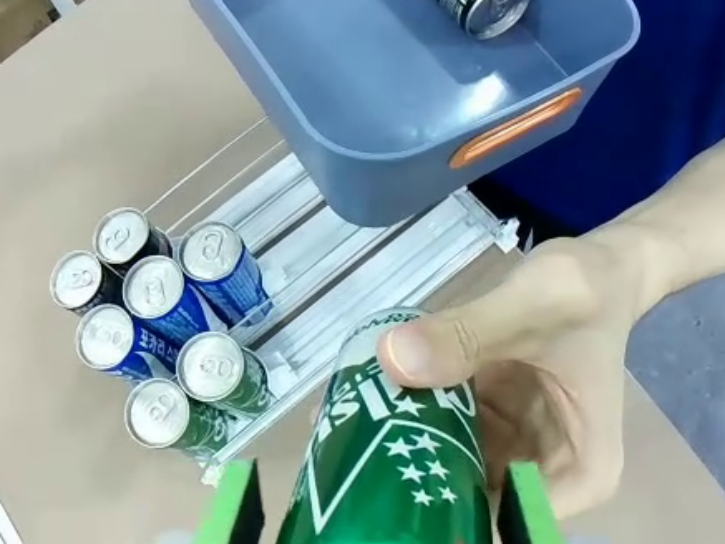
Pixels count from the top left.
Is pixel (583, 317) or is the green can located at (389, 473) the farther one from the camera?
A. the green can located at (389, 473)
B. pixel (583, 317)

B. pixel (583, 317)

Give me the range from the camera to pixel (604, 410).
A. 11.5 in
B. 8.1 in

B. 8.1 in

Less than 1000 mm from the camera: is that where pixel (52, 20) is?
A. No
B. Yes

A. No

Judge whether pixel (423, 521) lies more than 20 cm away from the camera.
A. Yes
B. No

B. No

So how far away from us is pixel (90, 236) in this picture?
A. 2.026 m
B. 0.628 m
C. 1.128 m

B. 0.628 m

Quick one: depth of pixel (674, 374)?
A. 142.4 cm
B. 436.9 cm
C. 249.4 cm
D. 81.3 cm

A. 142.4 cm

